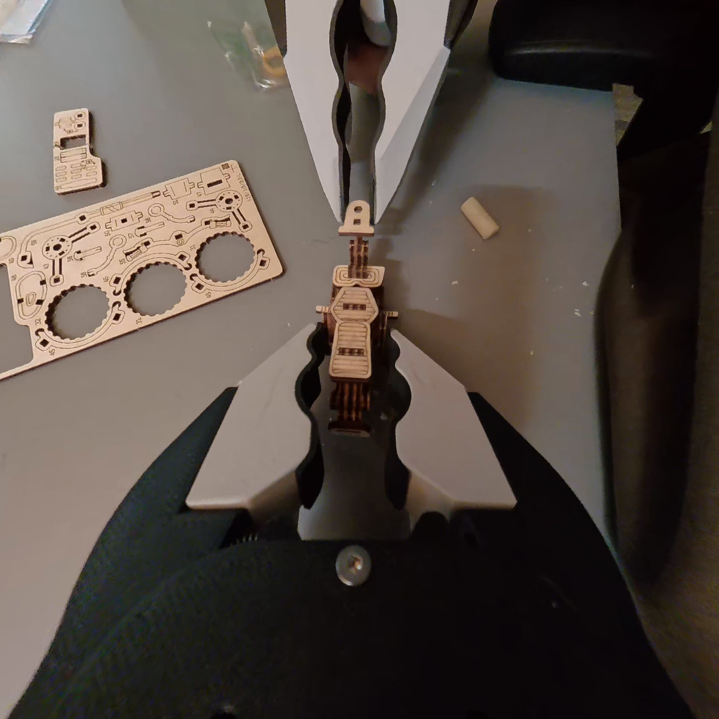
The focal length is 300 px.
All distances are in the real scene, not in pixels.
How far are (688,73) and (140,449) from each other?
0.39 metres

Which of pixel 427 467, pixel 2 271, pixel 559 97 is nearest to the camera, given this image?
pixel 427 467

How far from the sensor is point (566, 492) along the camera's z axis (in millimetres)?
66

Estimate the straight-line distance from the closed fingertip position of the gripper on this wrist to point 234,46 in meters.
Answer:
0.25

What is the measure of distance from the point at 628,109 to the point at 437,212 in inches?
7.84

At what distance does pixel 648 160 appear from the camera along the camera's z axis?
8.54 inches

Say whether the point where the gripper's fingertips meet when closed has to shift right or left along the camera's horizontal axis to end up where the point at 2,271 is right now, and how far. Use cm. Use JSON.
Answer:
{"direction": "left", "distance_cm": 20.3}

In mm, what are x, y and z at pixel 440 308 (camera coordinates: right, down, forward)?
(46, -29, 169)

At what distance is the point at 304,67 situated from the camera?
0.12 m

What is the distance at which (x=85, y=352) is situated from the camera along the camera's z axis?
0.16 metres

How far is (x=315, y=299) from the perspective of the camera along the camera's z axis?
17.0 centimetres

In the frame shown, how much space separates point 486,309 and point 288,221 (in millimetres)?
129

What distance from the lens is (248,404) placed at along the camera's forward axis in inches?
3.49

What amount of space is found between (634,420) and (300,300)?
172 mm

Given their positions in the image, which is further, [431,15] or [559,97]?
[559,97]

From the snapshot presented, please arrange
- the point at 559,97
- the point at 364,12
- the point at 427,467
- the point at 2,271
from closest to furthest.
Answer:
the point at 427,467 → the point at 364,12 → the point at 2,271 → the point at 559,97

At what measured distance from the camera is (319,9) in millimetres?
115

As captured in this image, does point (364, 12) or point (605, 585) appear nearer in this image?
point (605, 585)

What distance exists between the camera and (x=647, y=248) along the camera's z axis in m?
0.17

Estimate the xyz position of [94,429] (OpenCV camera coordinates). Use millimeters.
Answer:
(-131, 35, 148)

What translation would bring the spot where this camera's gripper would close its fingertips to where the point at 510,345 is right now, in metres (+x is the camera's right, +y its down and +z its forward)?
(0.082, 0.007, 0.011)

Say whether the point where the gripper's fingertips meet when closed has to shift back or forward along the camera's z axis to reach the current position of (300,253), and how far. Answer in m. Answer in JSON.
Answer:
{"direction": "forward", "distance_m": 0.025}

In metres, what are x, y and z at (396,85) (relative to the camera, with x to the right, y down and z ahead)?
(0.014, -0.106, 0.117)

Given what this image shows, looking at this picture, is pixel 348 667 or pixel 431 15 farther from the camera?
pixel 431 15

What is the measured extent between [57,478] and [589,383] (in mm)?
266

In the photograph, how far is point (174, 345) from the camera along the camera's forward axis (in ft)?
0.53

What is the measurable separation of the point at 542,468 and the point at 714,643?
0.336 ft
